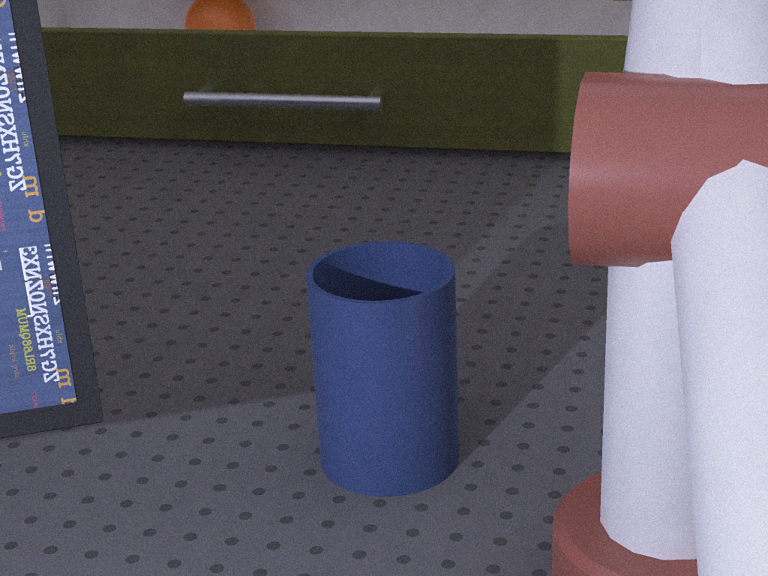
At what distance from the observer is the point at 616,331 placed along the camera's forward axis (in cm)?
49.3

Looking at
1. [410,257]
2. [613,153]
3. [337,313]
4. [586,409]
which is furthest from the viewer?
[586,409]

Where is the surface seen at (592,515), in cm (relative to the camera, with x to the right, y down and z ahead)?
(8.7, 9.6, 54.7)

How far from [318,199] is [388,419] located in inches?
15.76

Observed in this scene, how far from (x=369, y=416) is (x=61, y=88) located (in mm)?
610

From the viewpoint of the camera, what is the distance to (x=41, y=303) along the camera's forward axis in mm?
497

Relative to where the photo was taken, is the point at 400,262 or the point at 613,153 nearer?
the point at 613,153

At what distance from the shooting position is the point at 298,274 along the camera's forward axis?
33.98 inches

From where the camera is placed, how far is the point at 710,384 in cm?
40.4

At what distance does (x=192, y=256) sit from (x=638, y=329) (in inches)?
18.68

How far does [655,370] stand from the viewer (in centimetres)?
48.5

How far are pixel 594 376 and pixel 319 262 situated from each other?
0.19 metres

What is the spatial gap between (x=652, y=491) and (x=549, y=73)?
0.56 metres

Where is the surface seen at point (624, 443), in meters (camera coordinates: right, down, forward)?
(0.094, 0.061, 0.508)

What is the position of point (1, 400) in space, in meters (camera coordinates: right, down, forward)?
(-0.150, 0.044, 0.509)

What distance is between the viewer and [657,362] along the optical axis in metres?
0.48

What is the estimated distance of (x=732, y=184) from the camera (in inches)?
17.11

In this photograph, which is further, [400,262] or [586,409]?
[586,409]

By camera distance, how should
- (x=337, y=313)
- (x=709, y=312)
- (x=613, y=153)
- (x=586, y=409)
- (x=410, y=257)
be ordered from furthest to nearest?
(x=586, y=409) > (x=410, y=257) > (x=337, y=313) > (x=613, y=153) > (x=709, y=312)

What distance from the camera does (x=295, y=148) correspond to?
109.1 cm

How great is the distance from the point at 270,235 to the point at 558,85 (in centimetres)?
26.0

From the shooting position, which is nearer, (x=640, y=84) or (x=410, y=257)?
(x=640, y=84)

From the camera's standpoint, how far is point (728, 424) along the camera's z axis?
39.1cm
